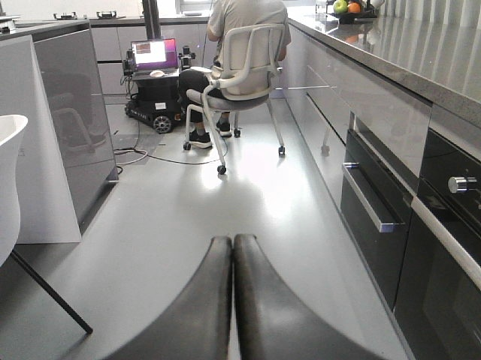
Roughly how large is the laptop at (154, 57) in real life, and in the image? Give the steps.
Actual size ≈ 35.0 cm
Endpoints: (134, 58), (176, 56)
Size in the image = √((176 - 134)² + (58 - 56)²) = 42 px
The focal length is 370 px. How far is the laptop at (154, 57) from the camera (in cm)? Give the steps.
Depth = focal length × actual size / size in the image = 370 × 35.0 / 42 = 308.3 cm
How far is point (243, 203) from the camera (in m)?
1.980
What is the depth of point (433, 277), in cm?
87.5
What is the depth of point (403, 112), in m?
0.972
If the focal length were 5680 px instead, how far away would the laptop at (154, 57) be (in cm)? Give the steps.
Depth = focal length × actual size / size in the image = 5680 × 35.0 / 42 = 4733.3 cm
